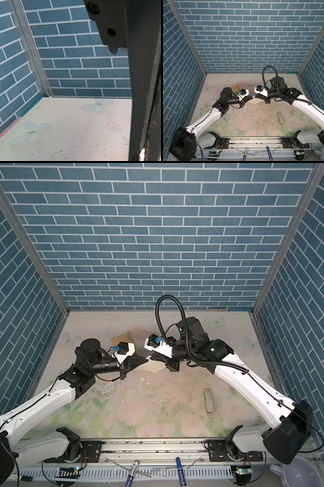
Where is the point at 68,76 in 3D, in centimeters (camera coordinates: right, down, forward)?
(-4.2, -0.9, 86.1)

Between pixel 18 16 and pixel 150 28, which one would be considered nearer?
pixel 150 28

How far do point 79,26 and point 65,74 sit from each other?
0.204 meters

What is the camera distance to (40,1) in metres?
0.770

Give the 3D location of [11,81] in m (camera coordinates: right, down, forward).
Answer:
(-0.232, 0.012, 0.780)

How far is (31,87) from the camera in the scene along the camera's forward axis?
2.847 feet

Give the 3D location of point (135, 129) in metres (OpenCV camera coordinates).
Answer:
(0.025, 0.021, 0.083)

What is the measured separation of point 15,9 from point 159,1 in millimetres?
770

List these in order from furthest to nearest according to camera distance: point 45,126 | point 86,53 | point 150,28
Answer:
point 86,53 > point 45,126 > point 150,28

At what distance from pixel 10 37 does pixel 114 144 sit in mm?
518

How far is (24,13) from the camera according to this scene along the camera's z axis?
80.9cm

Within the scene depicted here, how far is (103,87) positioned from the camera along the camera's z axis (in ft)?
2.665

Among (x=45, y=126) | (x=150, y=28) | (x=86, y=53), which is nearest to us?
(x=150, y=28)

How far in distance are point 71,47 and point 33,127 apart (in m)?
0.311

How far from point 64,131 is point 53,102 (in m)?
0.208

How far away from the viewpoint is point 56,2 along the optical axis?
746 millimetres

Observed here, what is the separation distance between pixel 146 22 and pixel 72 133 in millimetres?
543

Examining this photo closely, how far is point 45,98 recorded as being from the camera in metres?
0.852

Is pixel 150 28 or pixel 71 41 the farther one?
pixel 71 41

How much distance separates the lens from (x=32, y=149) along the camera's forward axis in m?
0.584

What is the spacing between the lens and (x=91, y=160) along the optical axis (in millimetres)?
483

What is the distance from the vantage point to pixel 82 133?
58.7 centimetres
